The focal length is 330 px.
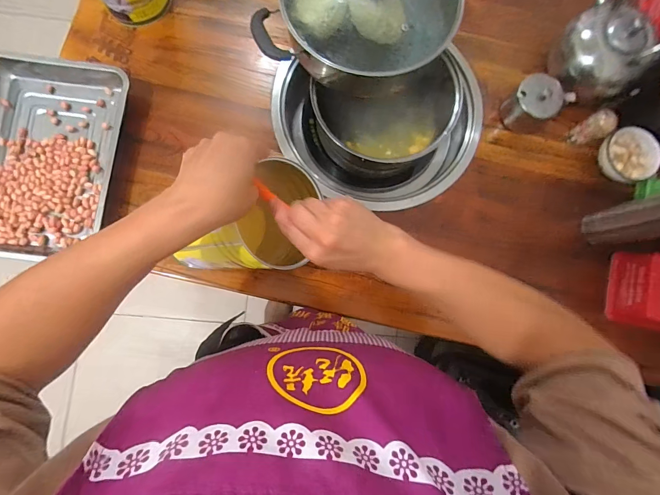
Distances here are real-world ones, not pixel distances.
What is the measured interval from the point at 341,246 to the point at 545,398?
207 millimetres

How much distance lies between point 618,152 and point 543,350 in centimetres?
53.1

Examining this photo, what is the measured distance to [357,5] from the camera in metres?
0.48

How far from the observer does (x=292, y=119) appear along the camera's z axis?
2.271 ft

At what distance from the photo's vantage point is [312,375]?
25.5 cm

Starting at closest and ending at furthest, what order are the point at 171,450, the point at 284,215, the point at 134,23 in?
the point at 171,450
the point at 284,215
the point at 134,23

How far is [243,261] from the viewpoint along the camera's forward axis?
37.9cm

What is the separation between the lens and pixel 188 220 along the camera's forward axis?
0.28 meters

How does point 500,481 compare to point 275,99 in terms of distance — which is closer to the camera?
point 500,481

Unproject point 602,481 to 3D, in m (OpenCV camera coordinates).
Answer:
(0.164, 0.141, 0.202)

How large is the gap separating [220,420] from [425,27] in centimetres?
62.3

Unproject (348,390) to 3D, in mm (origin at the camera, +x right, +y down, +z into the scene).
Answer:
(13, 104, 243)

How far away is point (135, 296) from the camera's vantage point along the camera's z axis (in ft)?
4.13

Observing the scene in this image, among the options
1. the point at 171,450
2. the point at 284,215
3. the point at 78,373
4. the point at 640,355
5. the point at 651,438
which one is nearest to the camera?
the point at 171,450

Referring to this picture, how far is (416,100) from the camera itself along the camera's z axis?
596 mm

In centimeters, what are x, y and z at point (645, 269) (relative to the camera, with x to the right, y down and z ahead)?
(52.6, 3.6, 55.7)

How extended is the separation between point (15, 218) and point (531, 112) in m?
0.92

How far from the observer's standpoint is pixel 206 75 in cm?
63.3

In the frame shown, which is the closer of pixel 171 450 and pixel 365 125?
pixel 171 450

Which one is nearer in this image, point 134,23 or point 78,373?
point 134,23

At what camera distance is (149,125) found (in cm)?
59.9

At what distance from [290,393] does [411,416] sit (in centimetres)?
8.5

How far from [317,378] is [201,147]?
22.7 cm
